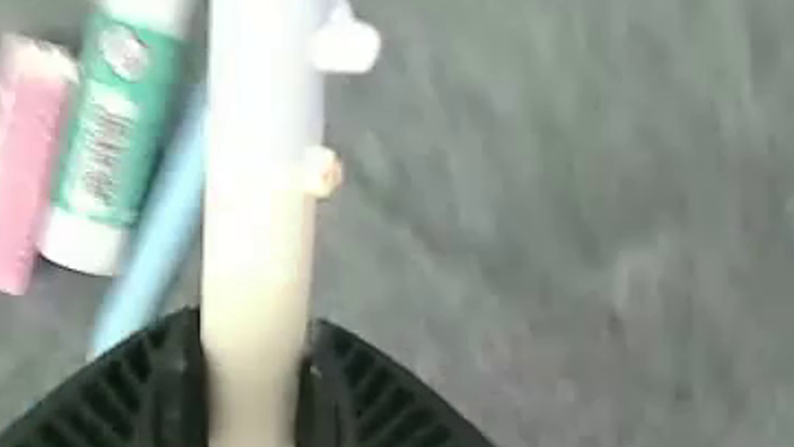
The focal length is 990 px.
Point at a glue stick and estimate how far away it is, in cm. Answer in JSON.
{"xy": [133, 47], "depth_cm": 22.9}
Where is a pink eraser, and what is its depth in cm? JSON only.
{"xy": [34, 73], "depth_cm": 22.9}
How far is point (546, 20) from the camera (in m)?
0.255
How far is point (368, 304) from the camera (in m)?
0.262
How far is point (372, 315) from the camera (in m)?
0.262
